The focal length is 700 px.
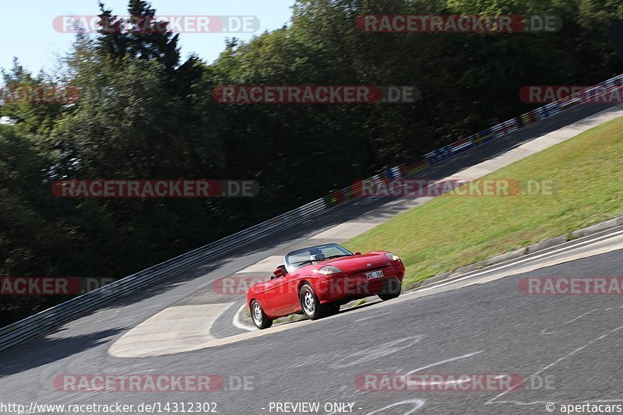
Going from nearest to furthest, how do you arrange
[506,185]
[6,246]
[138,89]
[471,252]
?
[471,252]
[506,185]
[6,246]
[138,89]

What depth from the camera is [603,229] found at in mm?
14375

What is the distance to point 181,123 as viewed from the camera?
44875mm

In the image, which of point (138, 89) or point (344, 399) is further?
point (138, 89)

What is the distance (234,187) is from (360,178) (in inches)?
373

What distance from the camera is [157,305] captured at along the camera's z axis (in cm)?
2542

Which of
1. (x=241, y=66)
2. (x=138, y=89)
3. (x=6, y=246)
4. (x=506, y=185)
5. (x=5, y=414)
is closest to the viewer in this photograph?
(x=5, y=414)

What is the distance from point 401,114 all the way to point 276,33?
1206 centimetres

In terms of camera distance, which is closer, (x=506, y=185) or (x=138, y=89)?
(x=506, y=185)

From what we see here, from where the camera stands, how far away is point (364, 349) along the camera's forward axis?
8727 mm

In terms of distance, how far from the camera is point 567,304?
8836mm

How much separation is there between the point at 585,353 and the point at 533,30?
54.8 metres

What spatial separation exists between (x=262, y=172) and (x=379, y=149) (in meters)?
11.5

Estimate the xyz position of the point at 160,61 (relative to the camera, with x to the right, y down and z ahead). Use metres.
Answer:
(-10.06, -9.78, 47.03)

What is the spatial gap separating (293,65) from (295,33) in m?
4.39

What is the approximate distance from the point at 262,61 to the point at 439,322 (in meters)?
43.1

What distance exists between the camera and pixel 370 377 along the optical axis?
738 cm

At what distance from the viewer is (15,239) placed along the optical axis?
35000 mm

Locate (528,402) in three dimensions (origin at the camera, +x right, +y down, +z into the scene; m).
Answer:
(1.77, 1.59, 5.74)

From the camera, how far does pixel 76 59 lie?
49.0m

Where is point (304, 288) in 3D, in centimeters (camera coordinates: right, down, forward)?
(-14, 150, 1306)

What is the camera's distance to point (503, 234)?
16.8m
